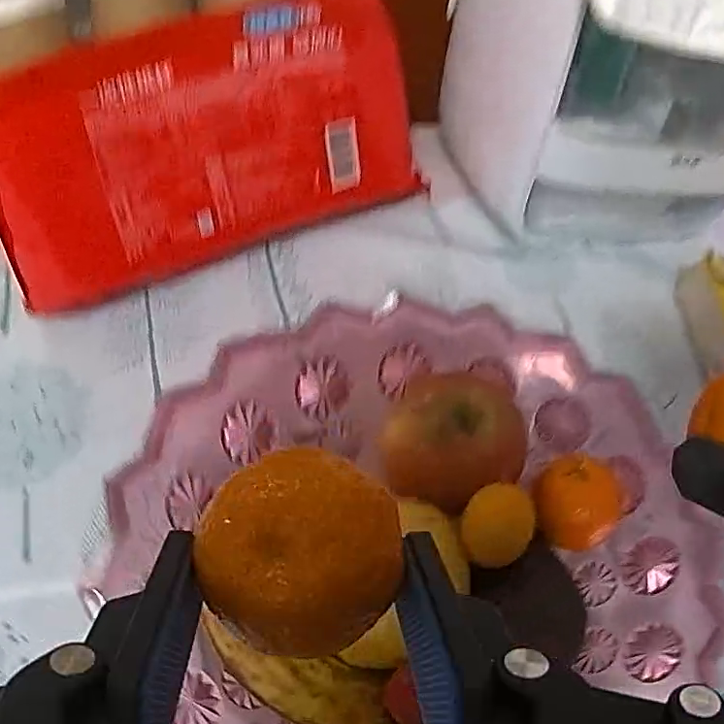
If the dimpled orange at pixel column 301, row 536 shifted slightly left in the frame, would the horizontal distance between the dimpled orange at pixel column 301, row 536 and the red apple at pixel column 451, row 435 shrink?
No.
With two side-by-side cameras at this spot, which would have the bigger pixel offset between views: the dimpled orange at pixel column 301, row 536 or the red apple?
The dimpled orange.
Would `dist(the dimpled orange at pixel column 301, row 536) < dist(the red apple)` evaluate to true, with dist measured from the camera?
Yes.
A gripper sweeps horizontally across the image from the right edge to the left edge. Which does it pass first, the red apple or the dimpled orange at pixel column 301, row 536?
The red apple.
